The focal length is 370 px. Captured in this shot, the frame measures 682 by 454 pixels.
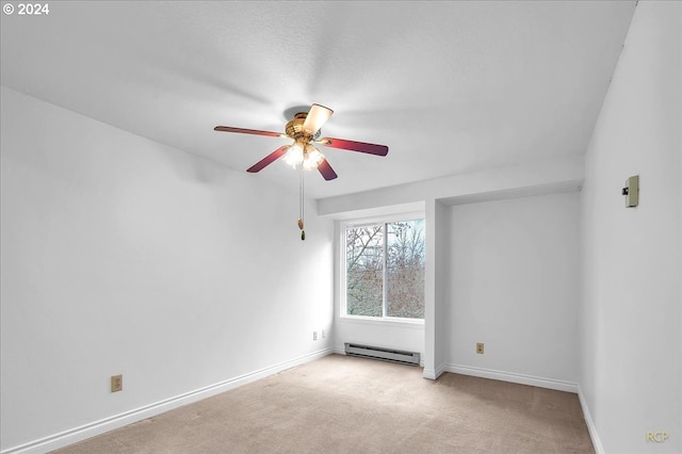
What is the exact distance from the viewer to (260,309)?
4.10m

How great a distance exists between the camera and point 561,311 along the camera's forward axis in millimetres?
3723

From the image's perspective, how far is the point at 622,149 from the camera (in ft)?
5.86

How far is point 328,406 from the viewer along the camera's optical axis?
321 cm

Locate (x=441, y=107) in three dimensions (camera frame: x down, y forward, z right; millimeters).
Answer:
(-792, 2451, 665)

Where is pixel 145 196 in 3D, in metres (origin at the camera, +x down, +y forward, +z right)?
(-0.25, 3.07, -1.62)

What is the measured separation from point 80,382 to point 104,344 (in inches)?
10.7

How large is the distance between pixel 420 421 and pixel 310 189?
2.81 meters

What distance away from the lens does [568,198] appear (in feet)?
12.3

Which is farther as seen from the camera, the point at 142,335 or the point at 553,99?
the point at 142,335

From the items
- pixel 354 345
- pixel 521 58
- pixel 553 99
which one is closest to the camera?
pixel 521 58

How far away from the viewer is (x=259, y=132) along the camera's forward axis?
2.28 meters

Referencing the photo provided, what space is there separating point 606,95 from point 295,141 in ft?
6.31

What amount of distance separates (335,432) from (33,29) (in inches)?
118

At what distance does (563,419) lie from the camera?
293cm

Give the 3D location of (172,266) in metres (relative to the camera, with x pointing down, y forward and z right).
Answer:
(0.35, 3.25, -1.48)

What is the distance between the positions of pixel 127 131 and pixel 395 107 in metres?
2.11

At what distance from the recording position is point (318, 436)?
2.67 meters

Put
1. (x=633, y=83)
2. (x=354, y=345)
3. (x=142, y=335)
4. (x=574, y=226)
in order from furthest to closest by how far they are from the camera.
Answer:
(x=354, y=345)
(x=574, y=226)
(x=142, y=335)
(x=633, y=83)

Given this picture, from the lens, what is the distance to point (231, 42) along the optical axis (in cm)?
181

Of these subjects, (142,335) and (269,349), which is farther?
(269,349)

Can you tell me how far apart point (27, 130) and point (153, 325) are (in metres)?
1.66

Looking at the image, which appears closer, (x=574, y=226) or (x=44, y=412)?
(x=44, y=412)
